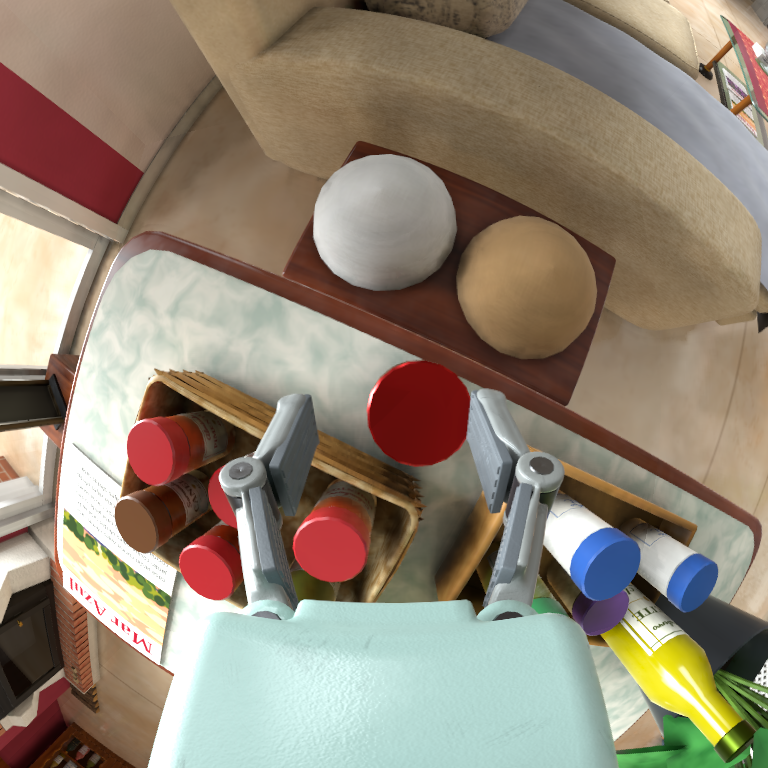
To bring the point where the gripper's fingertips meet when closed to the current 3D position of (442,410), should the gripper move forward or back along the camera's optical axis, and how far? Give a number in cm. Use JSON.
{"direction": "forward", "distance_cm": 8.4}

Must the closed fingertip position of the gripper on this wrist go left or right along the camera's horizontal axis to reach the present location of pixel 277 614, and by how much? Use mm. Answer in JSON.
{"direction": "left", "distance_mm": 25}

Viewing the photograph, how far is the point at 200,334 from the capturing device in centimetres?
32.3

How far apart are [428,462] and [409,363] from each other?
0.210ft

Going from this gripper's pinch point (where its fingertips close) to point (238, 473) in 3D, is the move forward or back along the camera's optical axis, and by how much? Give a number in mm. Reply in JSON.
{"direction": "back", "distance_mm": 38}

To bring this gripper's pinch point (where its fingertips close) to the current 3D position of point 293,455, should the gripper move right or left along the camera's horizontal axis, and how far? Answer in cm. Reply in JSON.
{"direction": "left", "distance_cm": 3.3}

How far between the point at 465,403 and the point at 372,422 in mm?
60

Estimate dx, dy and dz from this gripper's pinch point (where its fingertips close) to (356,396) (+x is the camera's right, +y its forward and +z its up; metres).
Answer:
(-0.028, 0.182, 0.007)

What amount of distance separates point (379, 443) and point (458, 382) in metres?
0.063

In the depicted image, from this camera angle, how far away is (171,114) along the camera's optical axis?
0.962 meters

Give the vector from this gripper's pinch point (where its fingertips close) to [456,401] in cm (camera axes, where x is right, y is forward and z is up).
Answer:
(4.3, 8.4, 0.8)

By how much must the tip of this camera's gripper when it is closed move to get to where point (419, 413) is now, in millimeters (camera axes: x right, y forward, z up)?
(19, 85, 0)

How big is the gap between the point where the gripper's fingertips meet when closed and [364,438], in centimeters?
18.6

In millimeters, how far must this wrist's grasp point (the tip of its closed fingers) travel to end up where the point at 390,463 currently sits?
189

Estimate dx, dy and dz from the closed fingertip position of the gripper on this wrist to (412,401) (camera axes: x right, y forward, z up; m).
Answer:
(0.015, 0.085, 0.008)

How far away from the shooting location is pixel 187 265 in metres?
0.323

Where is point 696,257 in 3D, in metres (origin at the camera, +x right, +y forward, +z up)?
(0.640, 0.489, 0.259)

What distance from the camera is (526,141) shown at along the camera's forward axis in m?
0.495

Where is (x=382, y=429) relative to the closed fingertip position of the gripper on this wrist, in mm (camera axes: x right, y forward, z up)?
(-4, 86, -10)

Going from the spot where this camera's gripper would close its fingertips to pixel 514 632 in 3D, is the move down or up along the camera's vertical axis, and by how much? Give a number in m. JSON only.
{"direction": "down", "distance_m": 0.021}
